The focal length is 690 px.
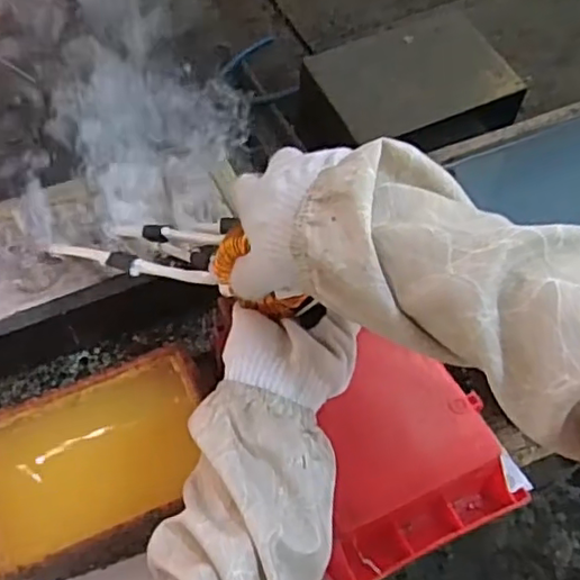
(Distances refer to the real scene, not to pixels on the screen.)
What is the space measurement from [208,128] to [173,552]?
0.40 metres

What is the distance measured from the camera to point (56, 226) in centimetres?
61.7

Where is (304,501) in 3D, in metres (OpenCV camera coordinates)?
(0.008, 0.125, 0.405)

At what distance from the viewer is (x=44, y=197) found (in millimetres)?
627

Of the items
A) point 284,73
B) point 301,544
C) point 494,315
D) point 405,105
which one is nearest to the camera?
point 494,315

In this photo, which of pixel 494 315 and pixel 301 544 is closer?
pixel 494 315

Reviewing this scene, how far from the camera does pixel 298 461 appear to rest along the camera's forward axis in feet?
1.34

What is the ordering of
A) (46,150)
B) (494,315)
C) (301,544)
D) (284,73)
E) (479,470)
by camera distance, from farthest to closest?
1. (284,73)
2. (46,150)
3. (479,470)
4. (301,544)
5. (494,315)

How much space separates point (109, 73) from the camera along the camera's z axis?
66.3 cm

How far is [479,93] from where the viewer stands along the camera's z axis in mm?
753

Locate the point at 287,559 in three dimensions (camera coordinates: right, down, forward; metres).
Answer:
(-0.002, 0.153, 0.390)

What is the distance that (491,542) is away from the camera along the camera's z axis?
1305 millimetres

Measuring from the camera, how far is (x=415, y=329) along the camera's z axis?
0.34m

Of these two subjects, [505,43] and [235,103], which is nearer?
[235,103]

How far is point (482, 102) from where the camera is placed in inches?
29.73

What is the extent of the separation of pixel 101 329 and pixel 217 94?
0.25 metres

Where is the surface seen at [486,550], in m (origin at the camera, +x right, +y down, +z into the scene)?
(0.363, 0.485, 1.302)

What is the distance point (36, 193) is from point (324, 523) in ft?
1.32

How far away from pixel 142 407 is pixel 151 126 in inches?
10.44

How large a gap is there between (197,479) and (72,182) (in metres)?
0.34

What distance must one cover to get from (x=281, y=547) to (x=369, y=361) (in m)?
0.17

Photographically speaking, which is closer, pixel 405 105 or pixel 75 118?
pixel 75 118

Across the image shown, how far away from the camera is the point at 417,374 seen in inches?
20.14
